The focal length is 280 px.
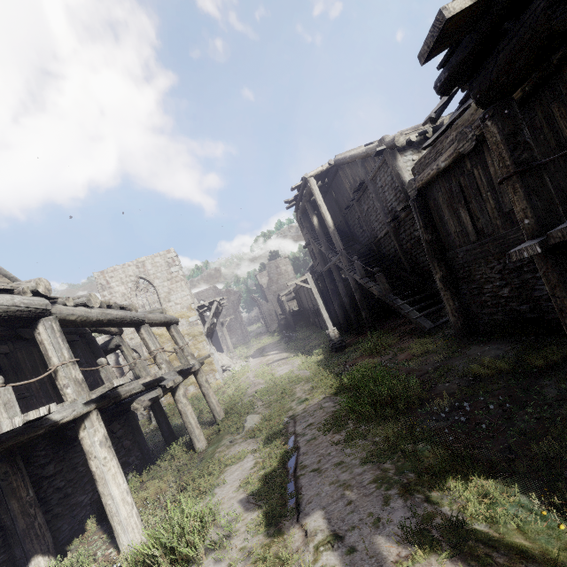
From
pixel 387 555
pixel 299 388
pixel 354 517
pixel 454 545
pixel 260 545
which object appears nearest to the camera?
pixel 454 545

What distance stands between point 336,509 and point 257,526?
1.08 meters

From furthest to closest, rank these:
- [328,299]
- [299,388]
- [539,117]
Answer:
[328,299], [299,388], [539,117]

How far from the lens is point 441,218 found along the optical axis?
8.31m

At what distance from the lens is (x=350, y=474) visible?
13.8ft

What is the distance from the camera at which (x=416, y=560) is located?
2.49 m

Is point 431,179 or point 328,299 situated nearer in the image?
point 431,179

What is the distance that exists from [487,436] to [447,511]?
1691 millimetres

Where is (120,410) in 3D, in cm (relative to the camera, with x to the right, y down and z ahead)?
(-425, 331, 737)

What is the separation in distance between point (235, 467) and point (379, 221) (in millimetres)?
13755

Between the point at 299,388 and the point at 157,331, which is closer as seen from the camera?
the point at 299,388

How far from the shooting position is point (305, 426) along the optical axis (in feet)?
22.8

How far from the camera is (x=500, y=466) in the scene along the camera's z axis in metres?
3.27

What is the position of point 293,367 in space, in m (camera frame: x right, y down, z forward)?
(0.57, 4.67, 15.80)

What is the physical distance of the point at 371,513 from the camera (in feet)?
10.6

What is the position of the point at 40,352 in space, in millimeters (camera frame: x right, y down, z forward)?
(-6916, 1953, 8062)

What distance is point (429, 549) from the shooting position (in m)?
2.49

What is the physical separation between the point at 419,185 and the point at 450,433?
273 inches

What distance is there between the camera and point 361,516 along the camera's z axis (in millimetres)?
3301

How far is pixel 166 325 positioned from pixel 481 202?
37.5ft

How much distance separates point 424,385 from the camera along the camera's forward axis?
6.71 metres

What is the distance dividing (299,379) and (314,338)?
13.2 meters

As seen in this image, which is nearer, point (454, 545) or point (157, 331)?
point (454, 545)
